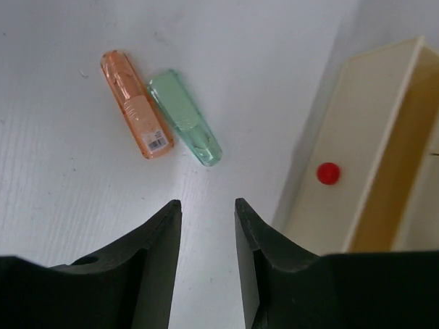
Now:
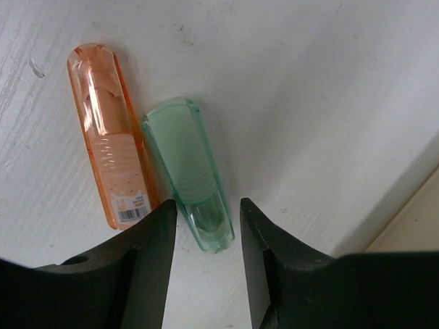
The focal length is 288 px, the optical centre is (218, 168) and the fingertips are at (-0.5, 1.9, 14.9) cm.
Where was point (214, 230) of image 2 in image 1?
[206, 146]
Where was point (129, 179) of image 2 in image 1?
[148, 121]
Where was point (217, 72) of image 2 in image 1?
[182, 52]
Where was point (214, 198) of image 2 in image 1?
[200, 126]
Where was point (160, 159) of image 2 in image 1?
[163, 107]
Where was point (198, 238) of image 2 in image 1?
[197, 154]
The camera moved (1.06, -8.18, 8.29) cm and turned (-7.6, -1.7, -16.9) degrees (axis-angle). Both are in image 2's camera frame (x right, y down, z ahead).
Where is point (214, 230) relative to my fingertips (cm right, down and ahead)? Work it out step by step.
Match in image 1: (206, 146)
Lens distortion: small
With the camera's turn undone = (206, 146) rotated by (7.6, 1.7, 16.9) degrees = (227, 106)
Disparity in y = 106 − 230 = -124 px
Pixels from centre = 106 − 168 = -62 px
Depth = (focal length × move down − pixels from centre × move ahead) ÷ disparity = (288 × (-8.18) − (-62) × 8.29) ÷ (-124) = (-2355.84 − (-513.98)) ÷ (-124) = -1841.86 ÷ (-124) = 14.9 cm
Right of the camera = (x − centre x) × depth ÷ focal length = (214 − 218) × 14.9 ÷ 288 = -0.2 cm
Down from the camera = (y − centre y) × depth ÷ focal length = (230 − 168) × 14.9 ÷ 288 = 3.2 cm
From the fingertips = (right, down, depth) − fingertips = (-0.2, 3.2, 14.9) − (-0.5, 1.9, 14.9) = (0.3, 1.3, 0.0) cm
Would closing now pinch that exact spot? yes
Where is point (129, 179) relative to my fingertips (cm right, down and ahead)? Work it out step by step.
Match in image 1: (148, 121)
Lens distortion: small
With the camera's turn undone = (148, 121) rotated by (7.6, 1.7, 16.9) degrees = (177, 64)
Disparity in y = 64 − 179 = -115 px
Pixels from centre = 64 − 168 = -104 px
Depth = (focal length × move down − pixels from centre × move ahead) ÷ disparity = (288 × (-8.18) − (-104) × 8.29) ÷ (-115) = (-2355.84 − (-862.16)) ÷ (-115) = -1493.68 ÷ (-115) = 13.0 cm
Right of the camera = (x − centre x) × depth ÷ focal length = (129 − 218) × 13.0 ÷ 288 = -4.0 cm
Down from the camera = (y − centre y) × depth ÷ focal length = (179 − 168) × 13.0 ÷ 288 = 0.5 cm
From the fingertips = (right, down, depth) − fingertips = (-4.0, 0.5, 13.0) − (-0.5, 1.9, 14.9) = (-3.5, -1.4, -1.9) cm
Would closing now pinch that exact spot? no
